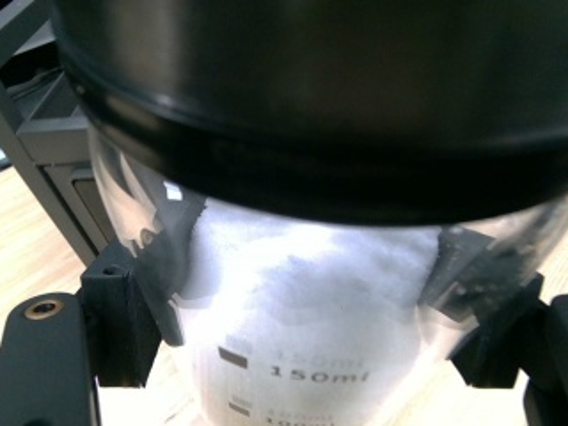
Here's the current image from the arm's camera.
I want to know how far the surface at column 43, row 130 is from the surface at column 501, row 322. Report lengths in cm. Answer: 19.1 cm.
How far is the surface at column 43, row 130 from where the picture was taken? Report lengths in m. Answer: 0.172 m.
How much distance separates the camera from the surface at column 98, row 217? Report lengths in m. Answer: 0.212 m.
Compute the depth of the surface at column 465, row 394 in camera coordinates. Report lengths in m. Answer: 0.238 m.
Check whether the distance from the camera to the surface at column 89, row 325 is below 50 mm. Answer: No.
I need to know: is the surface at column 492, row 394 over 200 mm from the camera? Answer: Yes.
